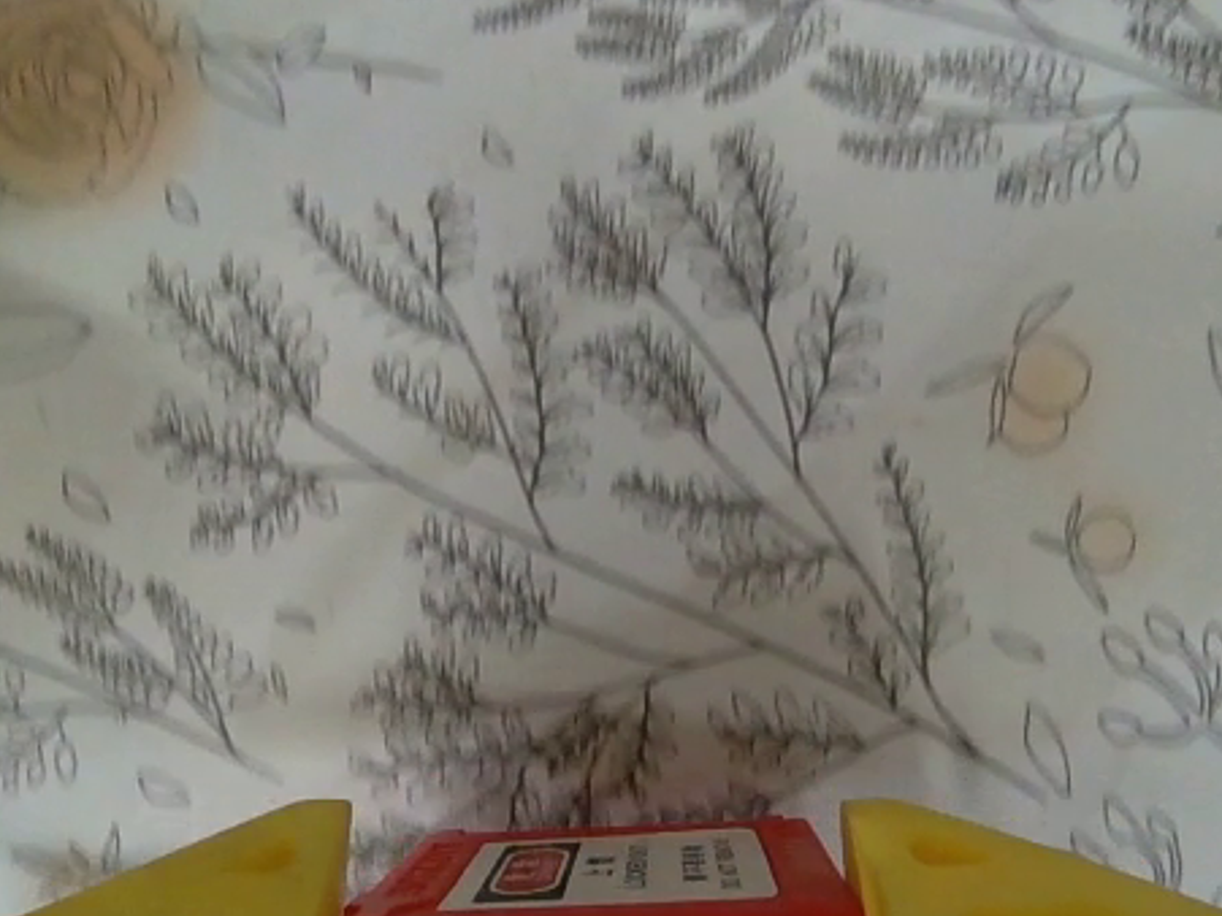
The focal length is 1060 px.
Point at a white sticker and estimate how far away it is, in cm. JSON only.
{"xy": [646, 865], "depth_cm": 10.2}
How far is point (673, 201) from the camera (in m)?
0.122
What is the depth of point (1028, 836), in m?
0.125
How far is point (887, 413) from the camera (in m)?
0.123
